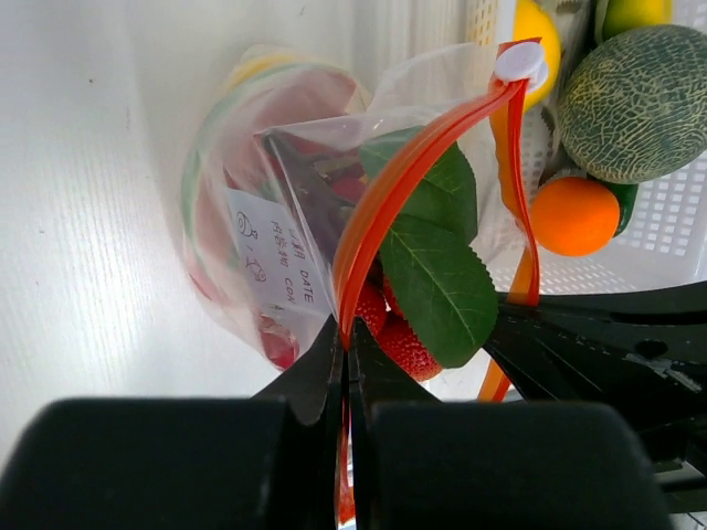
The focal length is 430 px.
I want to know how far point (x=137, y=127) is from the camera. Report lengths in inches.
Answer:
12.3 inches
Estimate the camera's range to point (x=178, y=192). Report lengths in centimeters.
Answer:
33.4 centimeters
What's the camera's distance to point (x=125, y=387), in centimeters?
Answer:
36.3 centimeters
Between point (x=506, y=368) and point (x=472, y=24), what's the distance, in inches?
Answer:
12.0 inches
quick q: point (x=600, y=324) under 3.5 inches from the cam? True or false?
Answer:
false
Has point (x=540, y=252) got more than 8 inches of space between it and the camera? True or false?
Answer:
true
